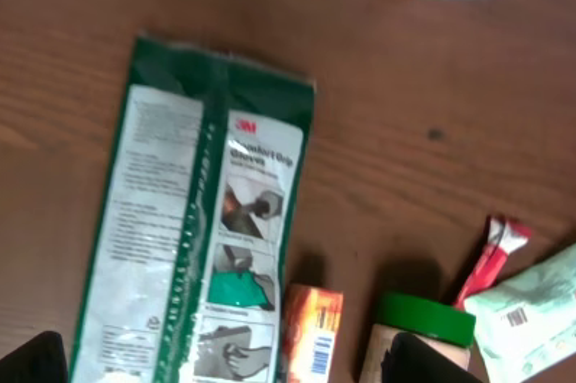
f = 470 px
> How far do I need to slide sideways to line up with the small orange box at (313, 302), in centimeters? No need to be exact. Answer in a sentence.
Laterally, the small orange box at (313, 302) lies away from the gripper tips by 6 centimeters right.
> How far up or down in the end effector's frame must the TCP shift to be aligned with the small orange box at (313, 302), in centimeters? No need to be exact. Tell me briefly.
Go 13 centimeters down.
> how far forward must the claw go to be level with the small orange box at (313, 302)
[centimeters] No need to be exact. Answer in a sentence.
Depth-wise, along the approach, the small orange box at (313, 302) lies in front of the fingers by 18 centimeters.
